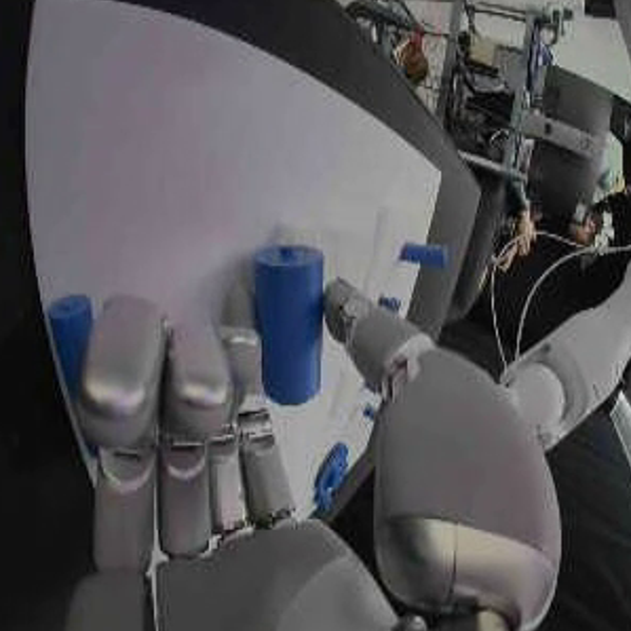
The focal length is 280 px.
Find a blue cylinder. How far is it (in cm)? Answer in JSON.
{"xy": [68, 317], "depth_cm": 6.6}
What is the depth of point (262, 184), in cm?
12.3
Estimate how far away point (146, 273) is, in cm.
10.0
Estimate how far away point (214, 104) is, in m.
0.091
